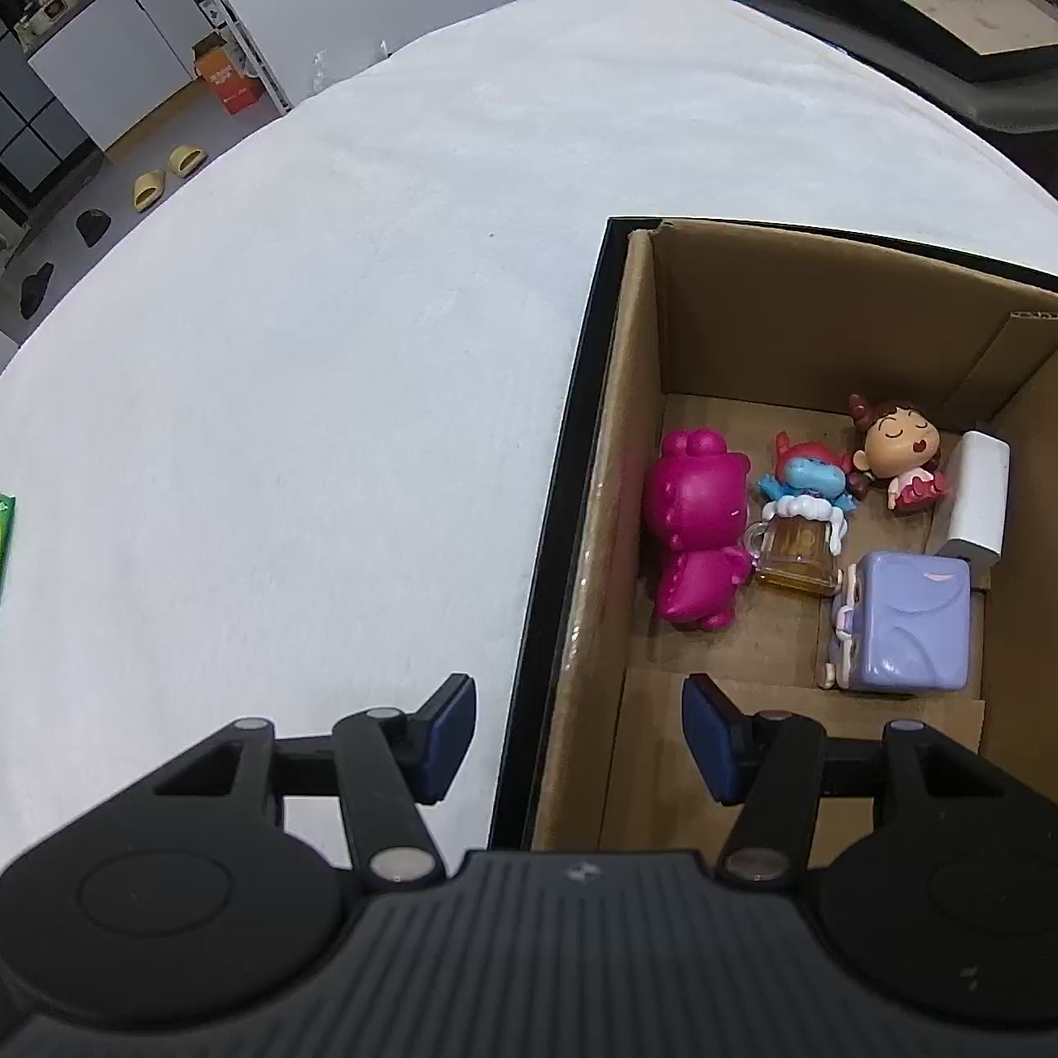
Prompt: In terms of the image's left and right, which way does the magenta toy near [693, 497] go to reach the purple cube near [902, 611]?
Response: right

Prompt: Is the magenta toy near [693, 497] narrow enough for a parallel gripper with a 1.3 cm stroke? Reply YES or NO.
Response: NO

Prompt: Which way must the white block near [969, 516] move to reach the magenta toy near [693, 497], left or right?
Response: left

